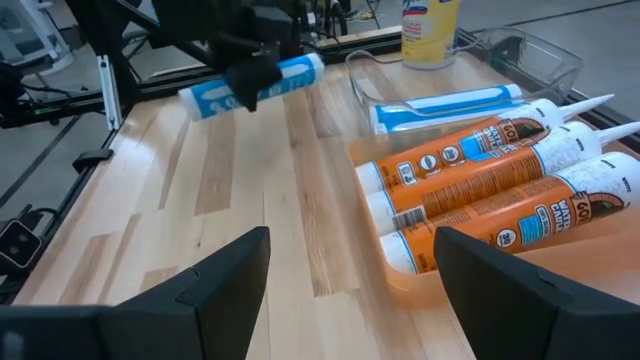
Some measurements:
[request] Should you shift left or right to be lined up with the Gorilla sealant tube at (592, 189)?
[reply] right
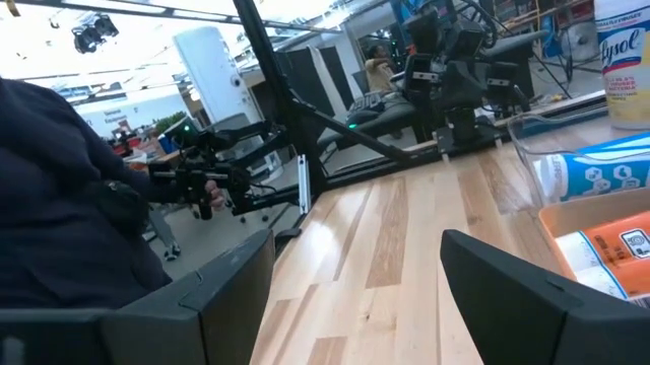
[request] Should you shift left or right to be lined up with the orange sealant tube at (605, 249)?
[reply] right
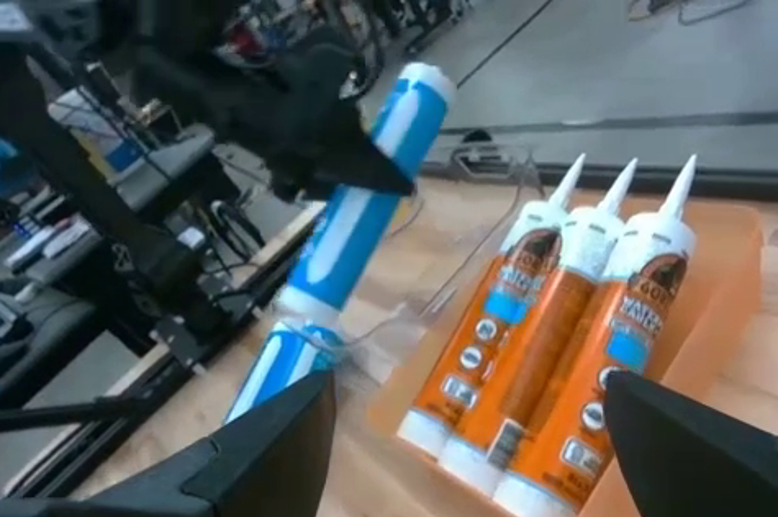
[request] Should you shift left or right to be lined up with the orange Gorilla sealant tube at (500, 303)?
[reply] right
